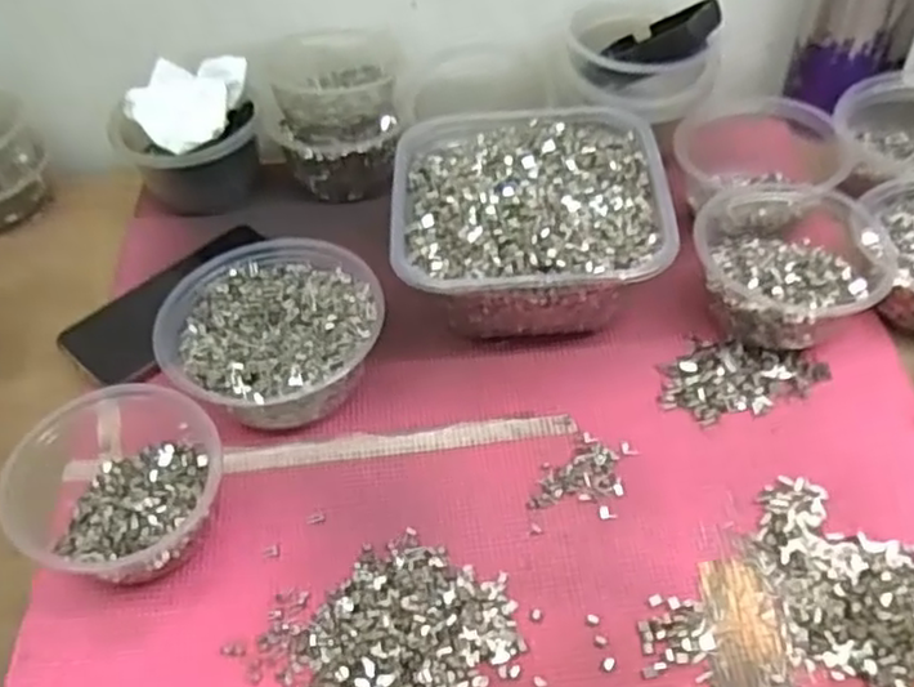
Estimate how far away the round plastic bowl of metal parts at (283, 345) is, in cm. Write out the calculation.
Endpoints: (152, 334), (381, 334)
Real size ≈ 14.6 cm
Apparent size = 381 - 152 = 229 px
Focal length ≈ 840 px
Distance = focal length × real size / apparent size = 840 × 14.6 / 229 = 53.6 cm
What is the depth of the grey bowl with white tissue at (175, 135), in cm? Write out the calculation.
Endpoints: (208, 58), (207, 215)
Real size ≈ 12.1 cm
Apparent size = √((208 - 207)² + (215 - 58)²) = 157 px
Distance = focal length × real size / apparent size = 840 × 12.1 / 157 = 64.7 cm
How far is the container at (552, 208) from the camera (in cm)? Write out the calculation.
Endpoints: (388, 225), (679, 225)
Real size ≈ 19.8 cm
Apparent size = 679 - 388 = 291 px
Distance = focal length × real size / apparent size = 840 × 19.8 / 291 = 57.2 cm
